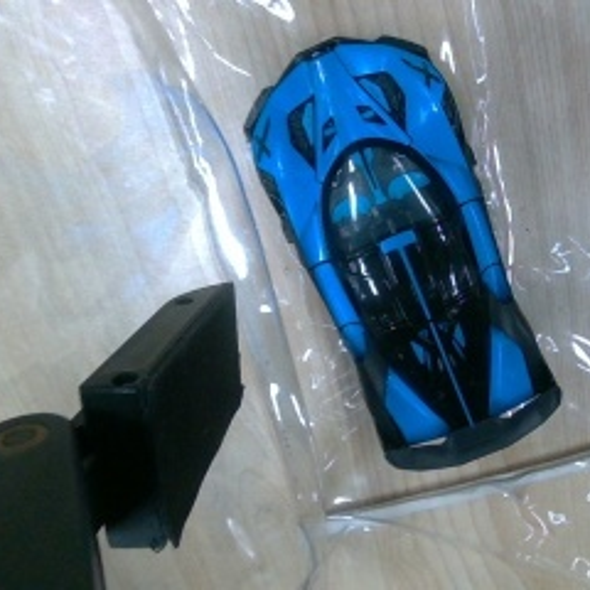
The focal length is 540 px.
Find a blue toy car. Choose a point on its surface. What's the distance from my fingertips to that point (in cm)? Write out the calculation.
Where the fingertips would meet: pixel (410, 325), depth ≈ 11.2 cm
Blue toy car: pixel (362, 158), depth ≈ 16.9 cm
Forward = object depth − fingertip depth = 16.9 − 11.2 = 5.7 cm
Right of the fingertips ≈ -1.1 cm
Down from the fingertips ≈ -5.0 cm
Total distance = √(forward² + right² + down²) = √(5.7² + (-1.1)² + (-5.0)²) = 7.7 cm
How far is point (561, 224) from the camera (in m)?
0.207
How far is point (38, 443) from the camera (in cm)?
6.2
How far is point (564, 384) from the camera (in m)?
0.232
